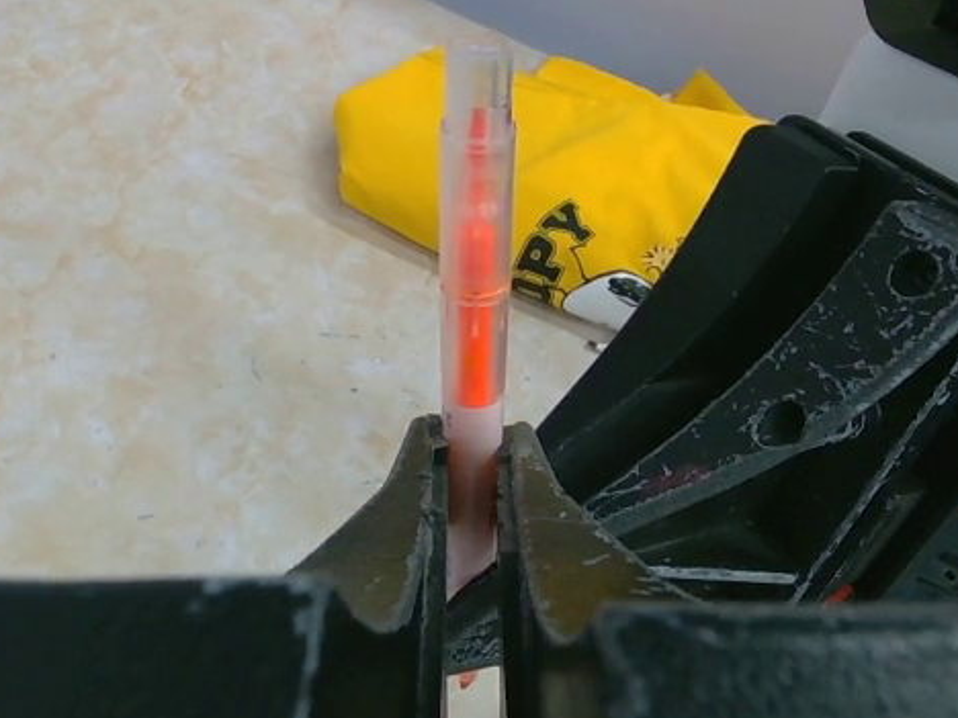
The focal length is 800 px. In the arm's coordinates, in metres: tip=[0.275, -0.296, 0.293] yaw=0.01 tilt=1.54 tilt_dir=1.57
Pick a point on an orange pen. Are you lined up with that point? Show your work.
Orange pen: at (475, 205)
Going straight down, the gripper lands at: (480, 443)
Gap right in the image: about -0.010 m
Gap up in the image: about 0.004 m
Image right, in the arm's axes = (cos(yaw), sin(yaw)) = (cos(0.01), sin(0.01)) = (1.000, 0.010)
Image up, in the arm's axes = (-sin(yaw), cos(yaw)) = (-0.010, 1.000)
Move = gap right * image right + gap up * image up = -0.010 * (1.000, 0.010) + 0.004 * (-0.010, 1.000) = (-0.010, 0.004) m
Target = tip + move = (0.275, -0.296) + (-0.010, 0.004) = (0.265, -0.292) m
Distance to move = sqrt((-0.010)^2 + 0.004^2) = 0.011 m
Lined up (within 0.02 m)? 0.011 < 0.02, so yes
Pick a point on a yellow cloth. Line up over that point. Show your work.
Yellow cloth: at (621, 164)
Going straight down, the gripper lands at: (480, 443)
Gap right in the image: about 0.137 m
Gap up in the image: about 0.366 m
Image right, in the arm's axes = (cos(yaw), sin(yaw)) = (cos(0.01), sin(0.01)) = (1.000, 0.010)
Image up, in the arm's axes = (-sin(yaw), cos(yaw)) = (-0.010, 1.000)
Move = gap right * image right + gap up * image up = 0.137 * (1.000, 0.010) + 0.366 * (-0.010, 1.000) = (0.133, 0.367) m
Target = tip + move = (0.275, -0.296) + (0.133, 0.367) = (0.408, 0.071) m
Distance to move = sqrt(0.133^2 + 0.367^2) = 0.390 m
Lined up before the move (within 0.02 m)? 0.390 >= 0.02, so no
